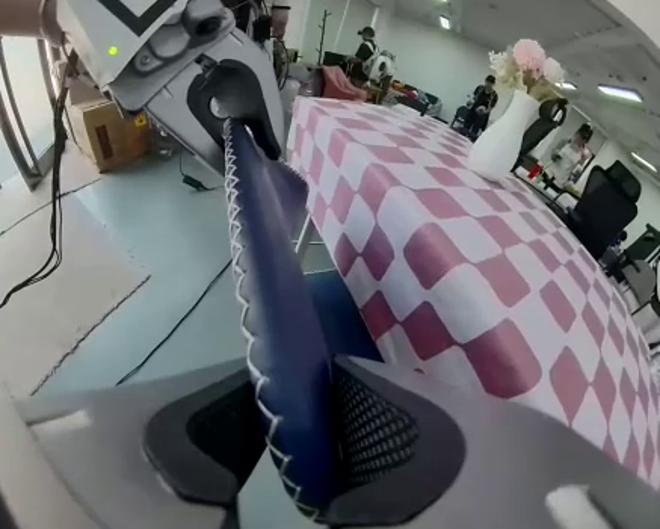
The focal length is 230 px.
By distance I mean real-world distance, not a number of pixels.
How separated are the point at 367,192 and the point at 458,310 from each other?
216 mm

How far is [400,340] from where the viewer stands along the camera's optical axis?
0.341 metres

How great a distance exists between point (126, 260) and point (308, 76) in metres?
3.295

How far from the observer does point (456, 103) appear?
4.658m

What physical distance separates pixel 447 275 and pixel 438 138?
51.1cm

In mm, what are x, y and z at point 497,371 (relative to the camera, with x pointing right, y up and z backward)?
(171, -110, -196)

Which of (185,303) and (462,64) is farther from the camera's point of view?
(462,64)

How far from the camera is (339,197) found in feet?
1.433

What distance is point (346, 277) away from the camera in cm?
47.0

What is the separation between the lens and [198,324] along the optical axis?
79.9 centimetres

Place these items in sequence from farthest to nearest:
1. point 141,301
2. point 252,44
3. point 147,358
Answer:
1. point 141,301
2. point 147,358
3. point 252,44

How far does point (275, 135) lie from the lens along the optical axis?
0.579 ft

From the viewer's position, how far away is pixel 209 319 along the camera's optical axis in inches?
32.37

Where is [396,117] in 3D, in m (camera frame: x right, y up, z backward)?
(0.202, 0.428, -0.583)

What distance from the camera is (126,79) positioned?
82mm

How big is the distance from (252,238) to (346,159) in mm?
337

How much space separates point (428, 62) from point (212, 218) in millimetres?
6675

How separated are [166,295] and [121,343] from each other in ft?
0.880

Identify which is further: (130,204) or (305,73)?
(305,73)

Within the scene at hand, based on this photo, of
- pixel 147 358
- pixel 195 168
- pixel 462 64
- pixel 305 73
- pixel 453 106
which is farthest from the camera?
pixel 453 106

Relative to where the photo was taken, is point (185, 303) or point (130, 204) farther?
point (130, 204)

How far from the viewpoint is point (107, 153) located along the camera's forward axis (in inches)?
42.47

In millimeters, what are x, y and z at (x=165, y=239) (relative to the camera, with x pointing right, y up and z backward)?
(-829, 117, -979)
